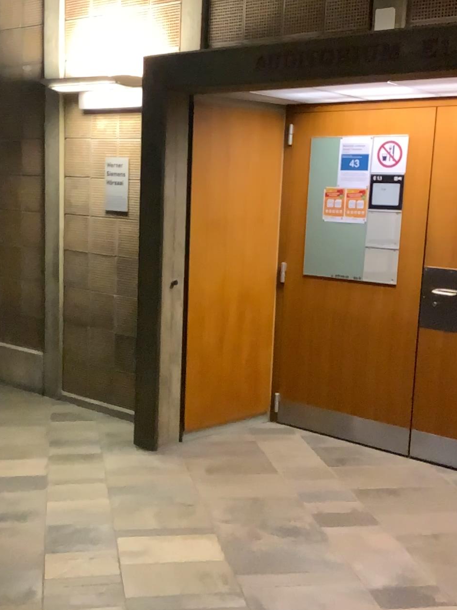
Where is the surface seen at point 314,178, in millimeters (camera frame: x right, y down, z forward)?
(534, -793, 4847)

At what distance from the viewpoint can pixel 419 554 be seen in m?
3.38

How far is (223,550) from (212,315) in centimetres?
175

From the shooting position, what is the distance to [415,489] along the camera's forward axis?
4127mm

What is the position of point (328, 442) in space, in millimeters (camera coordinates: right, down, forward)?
(622, 854, 4846)

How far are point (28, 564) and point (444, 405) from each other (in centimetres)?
254

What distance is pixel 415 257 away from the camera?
452 centimetres

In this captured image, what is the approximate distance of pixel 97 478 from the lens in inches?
159

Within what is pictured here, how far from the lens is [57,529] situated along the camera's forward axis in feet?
11.2

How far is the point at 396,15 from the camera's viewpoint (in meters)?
3.69

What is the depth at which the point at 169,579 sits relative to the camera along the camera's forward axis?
3038 mm

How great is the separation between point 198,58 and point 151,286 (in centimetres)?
127

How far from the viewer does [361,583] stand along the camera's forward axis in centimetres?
311

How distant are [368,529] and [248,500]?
608 millimetres

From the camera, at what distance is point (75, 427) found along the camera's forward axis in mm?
4824

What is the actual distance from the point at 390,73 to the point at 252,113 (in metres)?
1.35

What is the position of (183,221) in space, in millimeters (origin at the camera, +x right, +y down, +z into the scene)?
(-259, -484, 4466)

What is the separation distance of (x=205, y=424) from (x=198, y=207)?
137 cm
